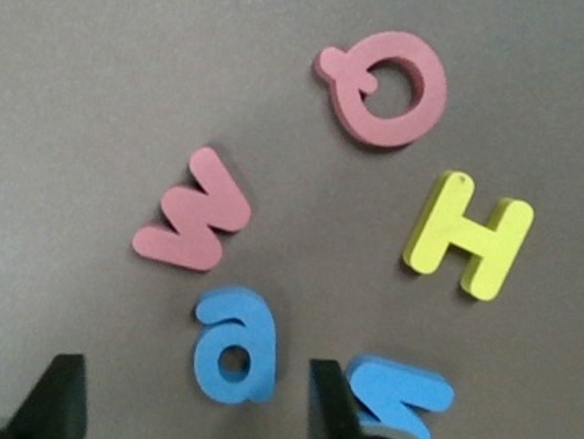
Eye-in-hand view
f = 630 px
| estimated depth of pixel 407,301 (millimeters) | 201 |
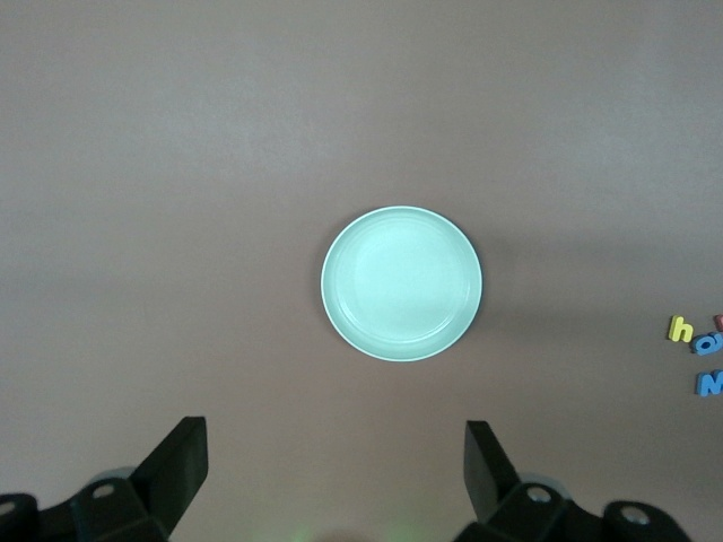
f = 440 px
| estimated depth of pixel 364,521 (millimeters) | 650 |
